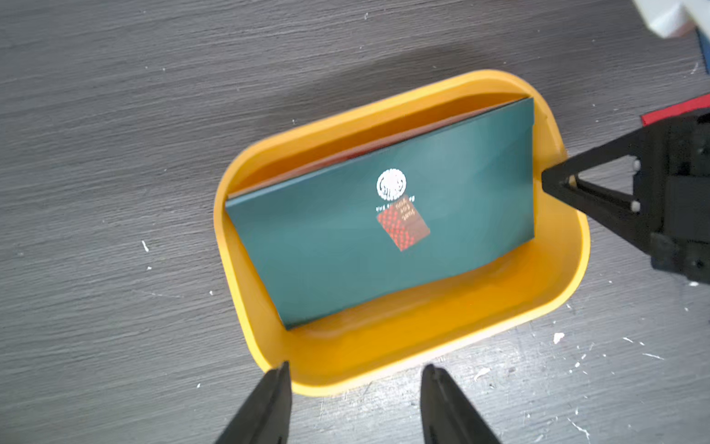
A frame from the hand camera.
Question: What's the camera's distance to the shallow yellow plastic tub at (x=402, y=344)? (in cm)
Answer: ~22.1cm.

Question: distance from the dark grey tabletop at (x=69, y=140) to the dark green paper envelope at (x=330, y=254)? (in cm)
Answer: ~25.0cm.

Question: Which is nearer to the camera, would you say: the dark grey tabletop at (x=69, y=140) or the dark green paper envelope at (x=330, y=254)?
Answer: The dark green paper envelope.

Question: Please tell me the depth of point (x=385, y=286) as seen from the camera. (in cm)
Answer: ~23.1cm.

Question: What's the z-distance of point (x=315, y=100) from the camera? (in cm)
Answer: ~27.1cm.

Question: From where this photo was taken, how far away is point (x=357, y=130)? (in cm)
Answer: ~21.1cm.

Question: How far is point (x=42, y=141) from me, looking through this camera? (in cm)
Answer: ~25.6cm.

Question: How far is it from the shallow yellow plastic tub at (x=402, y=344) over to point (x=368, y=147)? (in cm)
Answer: ~13.1cm.

